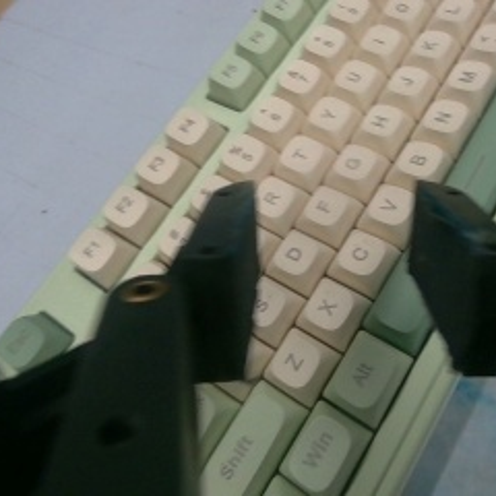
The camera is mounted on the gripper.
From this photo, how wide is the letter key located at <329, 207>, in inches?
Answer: 0.7
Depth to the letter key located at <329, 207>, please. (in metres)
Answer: 0.147
